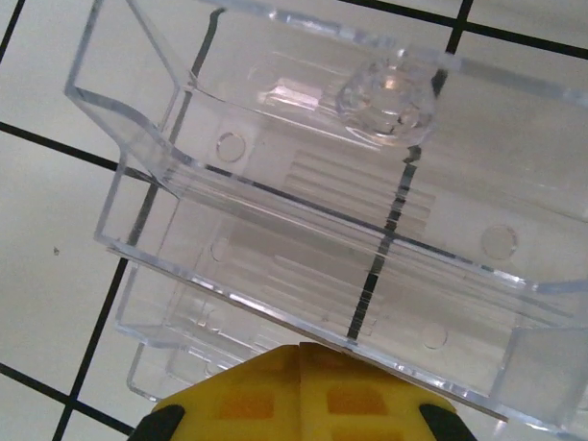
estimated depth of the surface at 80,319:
0.159 m.
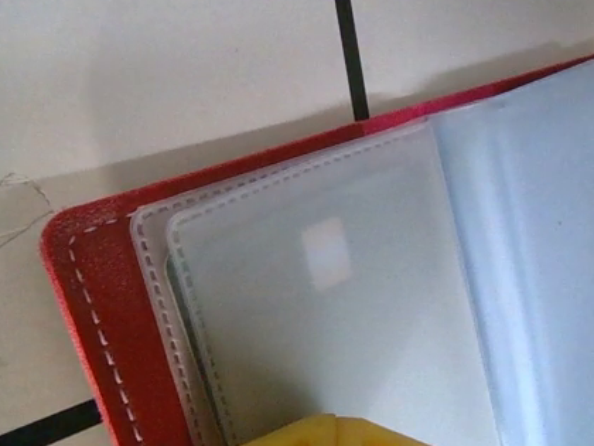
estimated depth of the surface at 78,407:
0.079 m.
